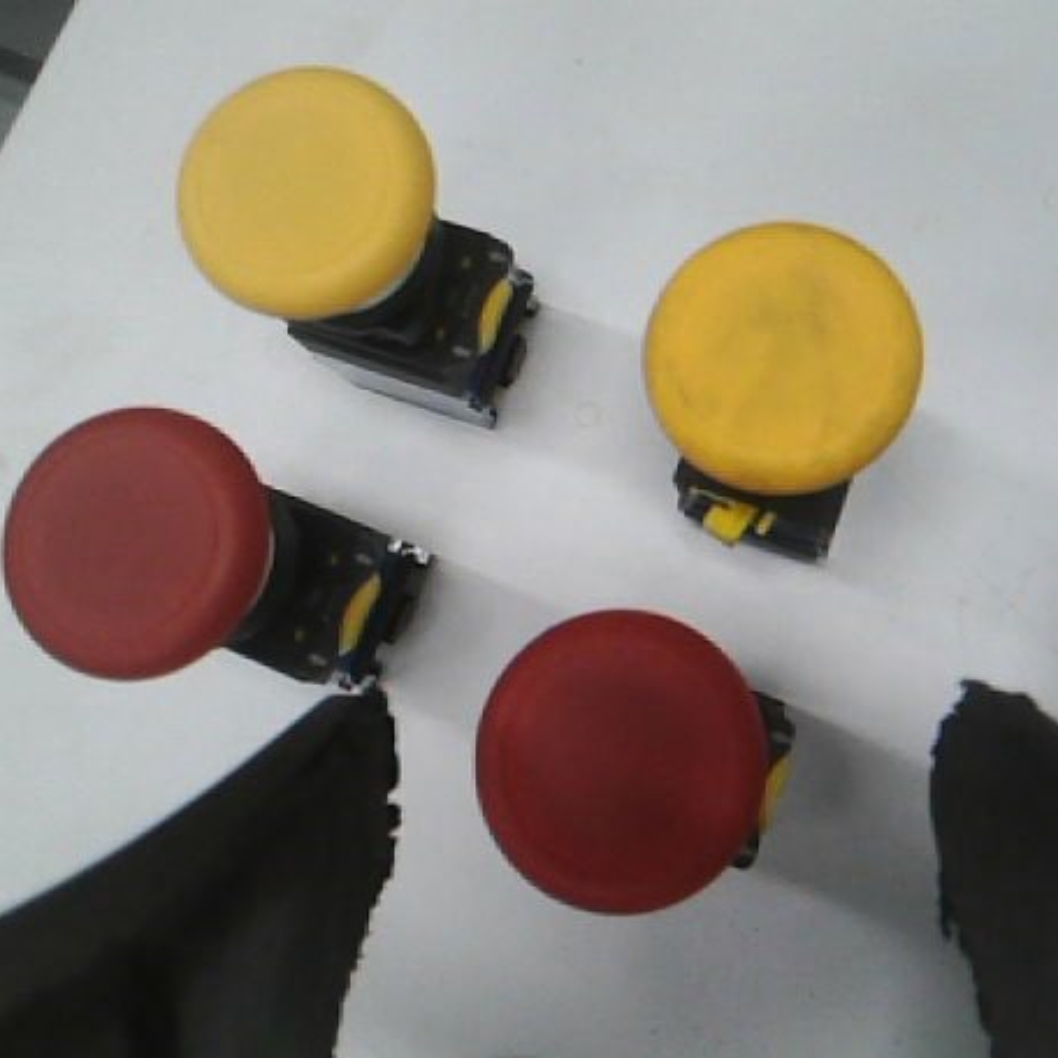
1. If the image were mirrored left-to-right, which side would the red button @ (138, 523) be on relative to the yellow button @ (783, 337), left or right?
Right.
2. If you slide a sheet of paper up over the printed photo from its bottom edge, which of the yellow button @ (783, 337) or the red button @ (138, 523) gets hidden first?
The red button.
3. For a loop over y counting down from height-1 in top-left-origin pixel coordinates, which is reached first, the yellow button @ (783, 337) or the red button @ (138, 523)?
The red button.
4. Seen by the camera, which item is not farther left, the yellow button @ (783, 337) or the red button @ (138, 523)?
The yellow button.
